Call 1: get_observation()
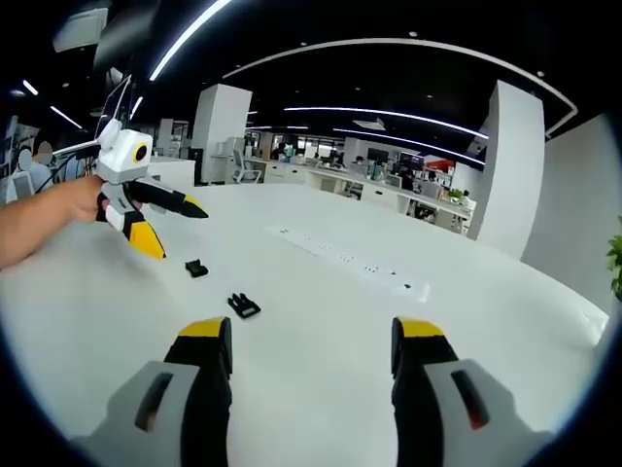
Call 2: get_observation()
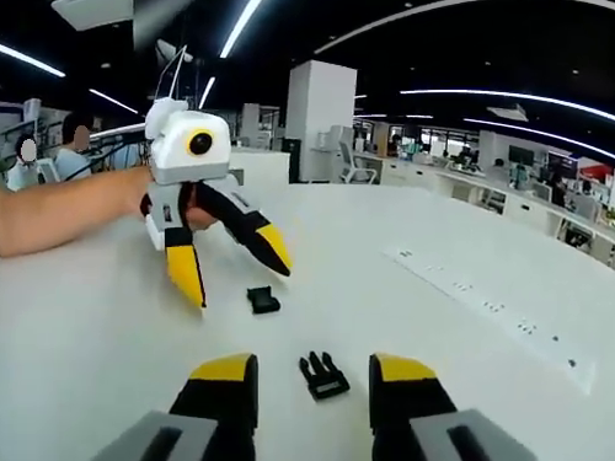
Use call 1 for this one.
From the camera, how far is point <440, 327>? Point <440, 327> appears at a camera distance of 6.8 inches.
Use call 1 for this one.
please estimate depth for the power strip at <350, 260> The power strip at <350, 260> lies at roughly 11.9 inches from the camera.
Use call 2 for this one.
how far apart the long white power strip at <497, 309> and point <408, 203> Straight-line distance, the long white power strip at <497, 309> to point <408, 203>: 16.9 inches.
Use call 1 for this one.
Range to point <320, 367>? The camera is separated from point <320, 367> by 4.9 inches.
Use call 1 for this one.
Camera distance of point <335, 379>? Seen from the camera, point <335, 379> lies at a depth of 4.6 inches.
